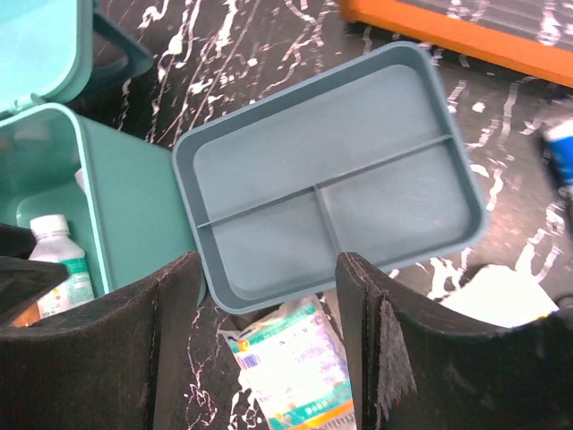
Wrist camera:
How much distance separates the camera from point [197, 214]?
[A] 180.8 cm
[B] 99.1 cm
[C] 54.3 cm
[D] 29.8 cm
D
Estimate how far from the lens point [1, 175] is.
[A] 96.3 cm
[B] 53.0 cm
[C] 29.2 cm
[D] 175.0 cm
C
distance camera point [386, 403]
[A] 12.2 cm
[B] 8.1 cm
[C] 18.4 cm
B
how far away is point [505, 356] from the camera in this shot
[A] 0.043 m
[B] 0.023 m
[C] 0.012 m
A
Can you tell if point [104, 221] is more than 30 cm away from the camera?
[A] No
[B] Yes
A
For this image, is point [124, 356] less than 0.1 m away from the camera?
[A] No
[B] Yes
B
